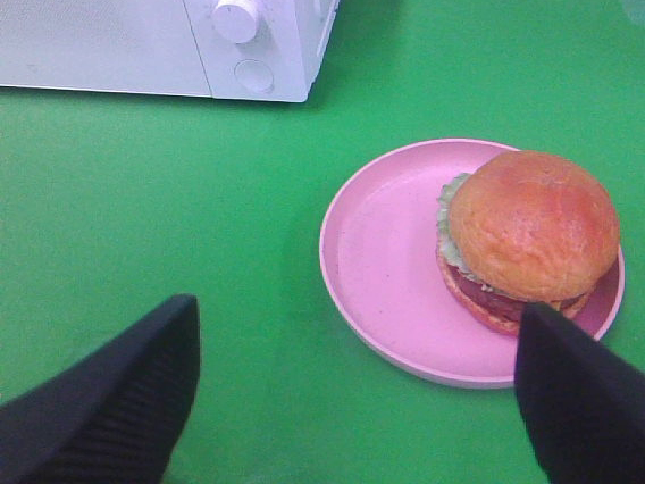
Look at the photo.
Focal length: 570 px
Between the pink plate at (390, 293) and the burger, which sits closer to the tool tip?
The burger
